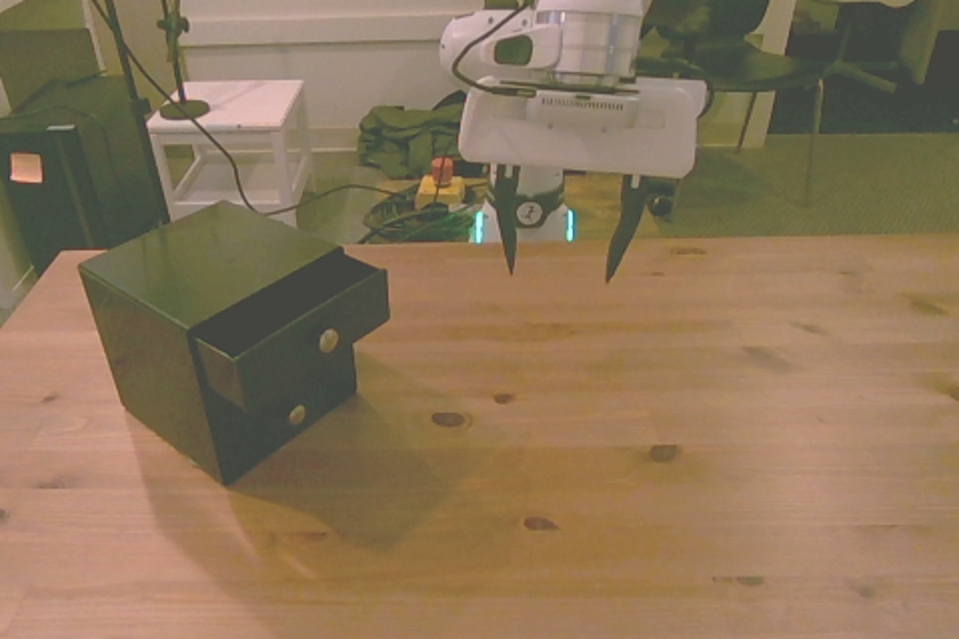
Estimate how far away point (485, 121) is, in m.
0.67
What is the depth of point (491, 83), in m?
0.65
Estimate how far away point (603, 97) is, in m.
0.64
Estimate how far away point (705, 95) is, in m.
0.65
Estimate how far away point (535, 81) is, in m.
0.65
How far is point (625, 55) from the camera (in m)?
0.62
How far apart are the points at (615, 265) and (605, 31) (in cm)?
20.2
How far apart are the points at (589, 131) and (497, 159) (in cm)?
8.1
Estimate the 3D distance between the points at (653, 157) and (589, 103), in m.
0.07
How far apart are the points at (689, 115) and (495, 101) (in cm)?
16.0
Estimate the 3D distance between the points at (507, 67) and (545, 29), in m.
0.04
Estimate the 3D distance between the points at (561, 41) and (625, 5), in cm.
5.5
